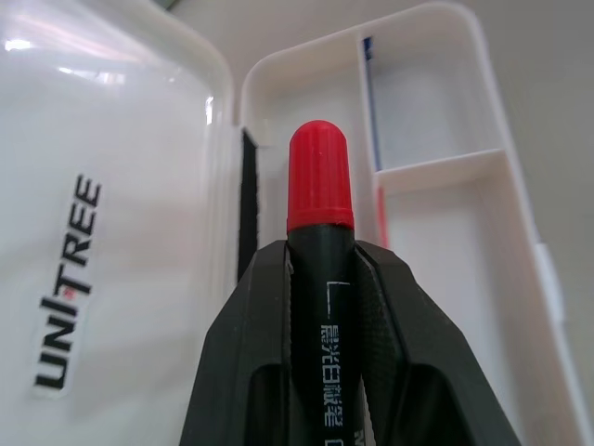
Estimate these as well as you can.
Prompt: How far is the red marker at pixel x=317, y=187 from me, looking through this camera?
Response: About 9.9 cm from the camera.

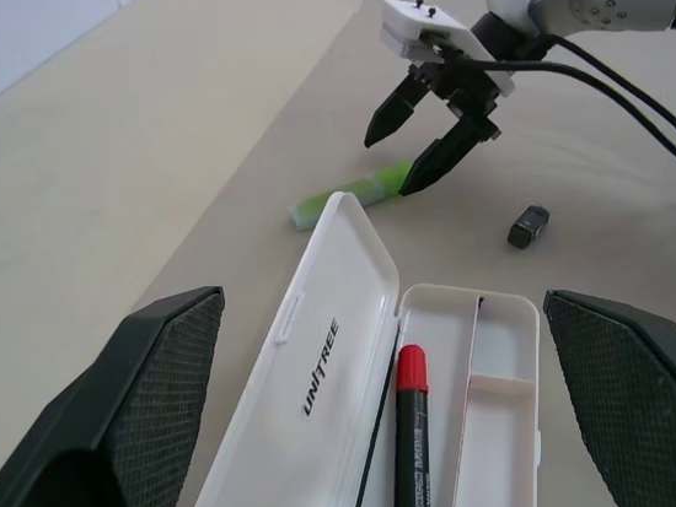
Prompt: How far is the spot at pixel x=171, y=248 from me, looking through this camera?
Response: About 40.0 cm from the camera.

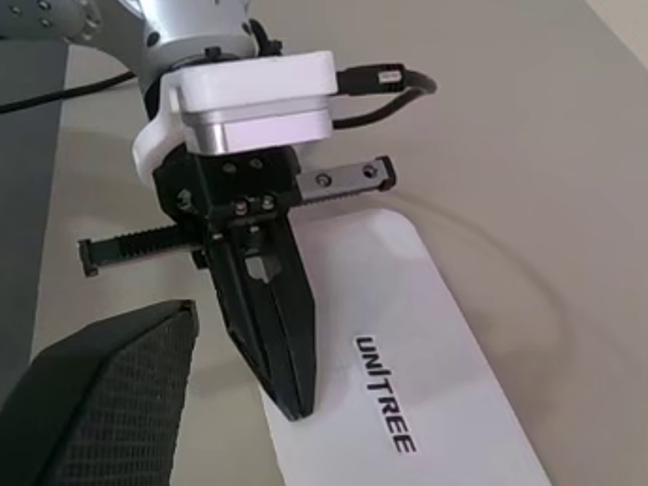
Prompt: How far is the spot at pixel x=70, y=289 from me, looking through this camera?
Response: About 36.2 cm from the camera.

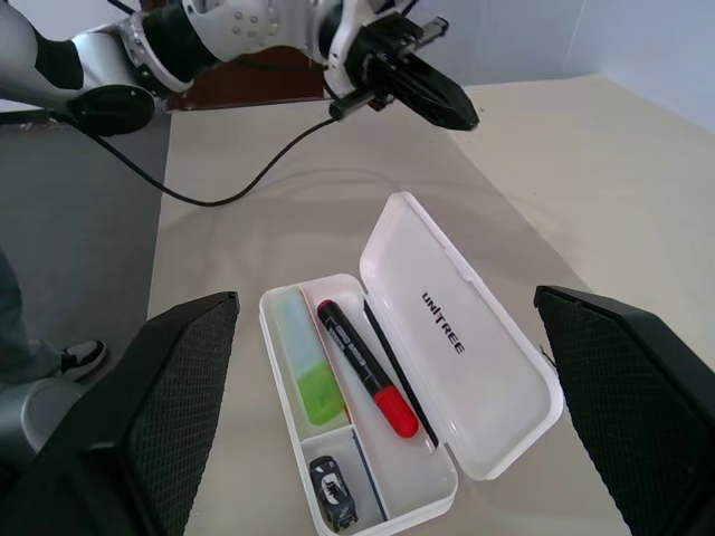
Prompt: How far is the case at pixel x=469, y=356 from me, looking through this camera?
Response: About 25.9 cm from the camera.

